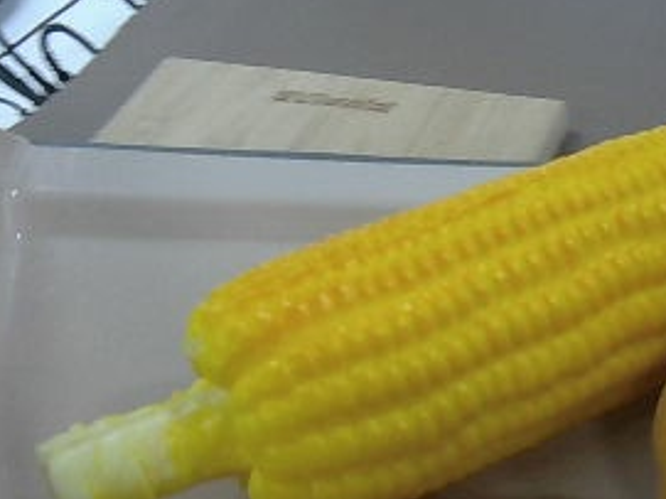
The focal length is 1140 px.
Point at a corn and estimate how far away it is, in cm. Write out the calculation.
Pixel: (406, 352)
Edges: (475, 187), (569, 424)
Apparent span = sqrt((569 - 475)**2 + (424 - 187)**2) = 255 px
True span ~ 5.0 cm
Distance from the camera = focal length * true span / apparent span = 1140 * 5.0 / 255 = 22.4 cm
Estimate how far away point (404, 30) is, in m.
0.661
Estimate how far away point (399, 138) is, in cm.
56.5
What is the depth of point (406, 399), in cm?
20.6
